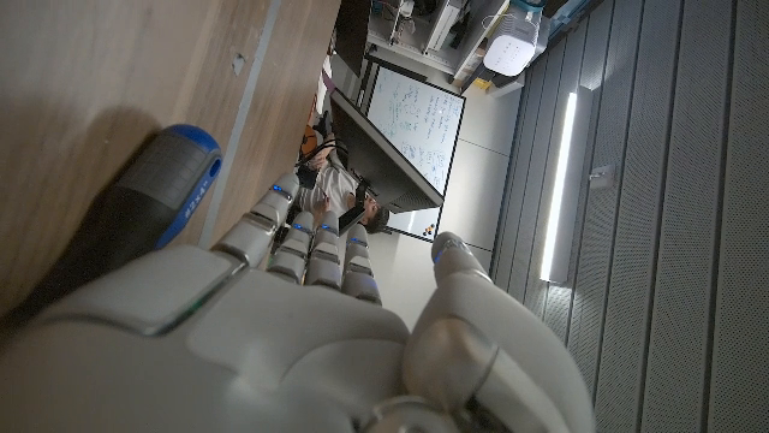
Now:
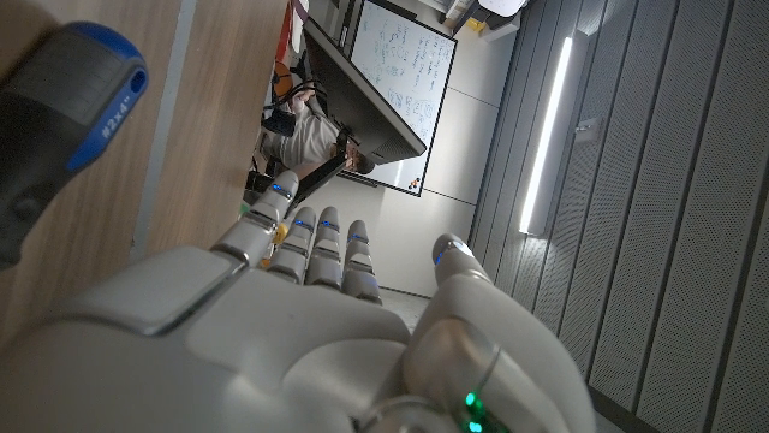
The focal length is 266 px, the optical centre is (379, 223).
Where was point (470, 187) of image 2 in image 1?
[485, 233]
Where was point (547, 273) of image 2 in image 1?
[575, 324]
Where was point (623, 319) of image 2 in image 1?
[668, 380]
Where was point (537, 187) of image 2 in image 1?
[555, 233]
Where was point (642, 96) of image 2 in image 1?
[654, 145]
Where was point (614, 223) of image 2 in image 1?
[643, 271]
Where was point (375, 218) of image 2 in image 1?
[391, 265]
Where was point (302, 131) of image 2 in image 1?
[321, 182]
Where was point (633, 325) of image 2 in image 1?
[682, 387]
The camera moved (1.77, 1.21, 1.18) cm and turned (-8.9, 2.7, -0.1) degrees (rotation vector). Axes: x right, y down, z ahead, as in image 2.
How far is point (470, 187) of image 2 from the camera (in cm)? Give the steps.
Match in image 1: (485, 233)
Lens distortion: small
Corrected for the turn = (485, 233) rotated by (8.9, -2.7, 0.1) degrees = (471, 192)
Shift in y = 192 - 187 = 5 px, too small to triangulate
Estimated depth: about 242.6 cm
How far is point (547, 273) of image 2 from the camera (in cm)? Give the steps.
Match in image 1: (575, 324)
Lens distortion: small
Corrected for the turn = (575, 324) rotated by (8.9, -2.7, 0.1) degrees = (548, 277)
Shift in y = 277 - 273 = 4 px, too small to triangulate
Estimated depth: about 162.7 cm
